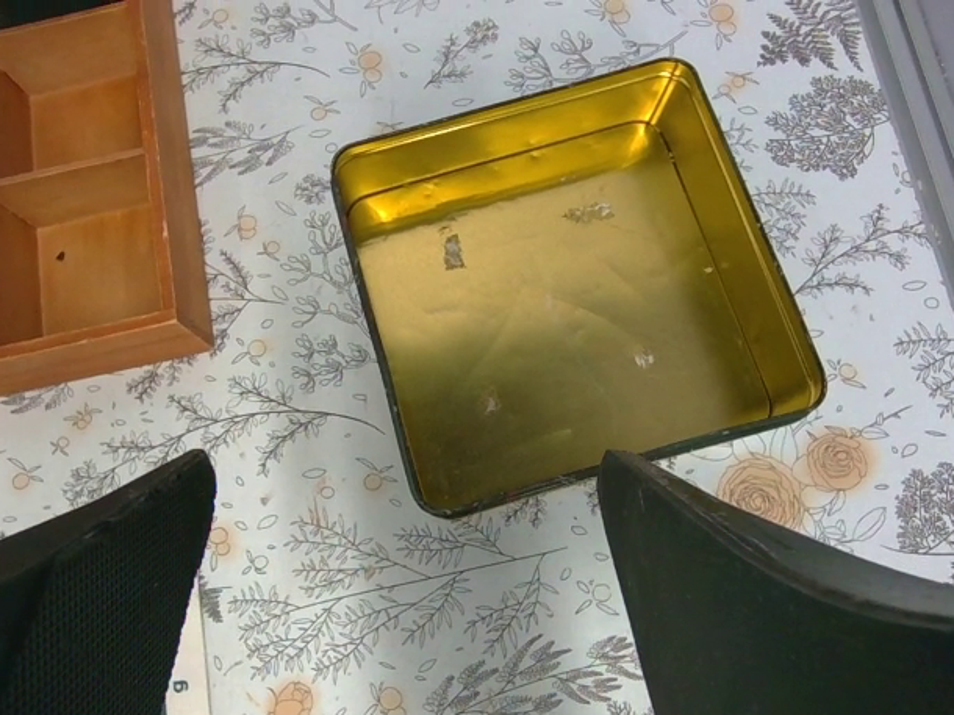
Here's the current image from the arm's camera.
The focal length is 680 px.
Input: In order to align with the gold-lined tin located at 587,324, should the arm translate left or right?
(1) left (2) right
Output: (2) right
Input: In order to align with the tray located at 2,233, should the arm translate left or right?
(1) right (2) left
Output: (2) left
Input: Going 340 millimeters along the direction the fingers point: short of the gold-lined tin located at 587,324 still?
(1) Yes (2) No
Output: (2) No
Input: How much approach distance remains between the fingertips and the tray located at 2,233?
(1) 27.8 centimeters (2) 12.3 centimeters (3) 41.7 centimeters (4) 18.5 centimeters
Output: (4) 18.5 centimeters
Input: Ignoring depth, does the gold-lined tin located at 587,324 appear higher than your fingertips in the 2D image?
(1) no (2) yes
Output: (2) yes
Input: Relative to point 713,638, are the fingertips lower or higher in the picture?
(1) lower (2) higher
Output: (2) higher
